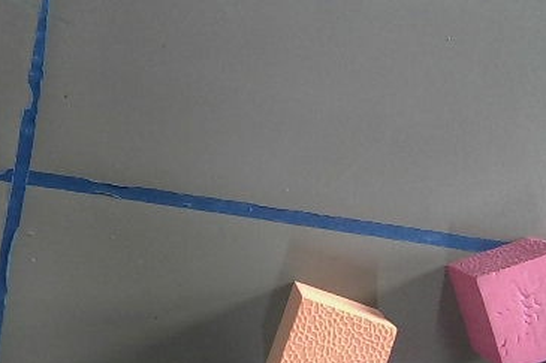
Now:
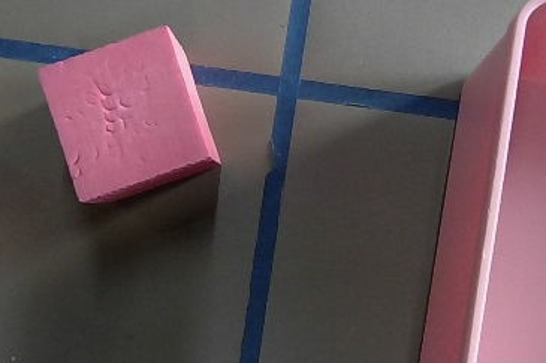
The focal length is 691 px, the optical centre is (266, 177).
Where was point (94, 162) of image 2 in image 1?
[516, 345]
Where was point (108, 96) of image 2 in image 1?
[526, 297]
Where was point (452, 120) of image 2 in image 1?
out of view
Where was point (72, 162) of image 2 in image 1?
[501, 344]
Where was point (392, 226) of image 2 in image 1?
out of view
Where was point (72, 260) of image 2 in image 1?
out of view
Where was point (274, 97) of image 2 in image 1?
out of view
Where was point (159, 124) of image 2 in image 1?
out of view
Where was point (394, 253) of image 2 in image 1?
out of view
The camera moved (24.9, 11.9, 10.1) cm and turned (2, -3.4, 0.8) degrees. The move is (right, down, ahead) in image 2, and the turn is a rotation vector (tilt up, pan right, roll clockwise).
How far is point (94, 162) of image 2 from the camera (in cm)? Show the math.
Match in image 1: (516, 345)
Lens distortion: small
With the camera's turn undone = (516, 345) rotated by (-2, 3.4, -0.8) degrees = (569, 371)
Parallax in x = 569 - 94 = 475 px
Pixels from centre = 569 - 266 = 303 px
Depth = (focal length * move right - pixels from centre * move ahead) / parallax = (691 * 24.9 - 303 * 10.1) / 475 = (17205.9 - 3060.3) / 475 = 14145.6 / 475 = 29.8 cm
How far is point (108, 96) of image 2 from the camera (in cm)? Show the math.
Match in image 1: (526, 297)
Lens distortion: small
With the camera's turn undone = (526, 297) rotated by (-2, 3.4, -0.8) degrees = (578, 321)
Parallax in x = 578 - 108 = 470 px
Pixels from centre = 578 - 266 = 312 px
Depth = (focal length * move right - pixels from centre * move ahead) / parallax = (691 * 24.9 - 312 * 10.1) / 470 = (17205.9 - 3151.2) / 470 = 14054.7 / 470 = 29.9 cm
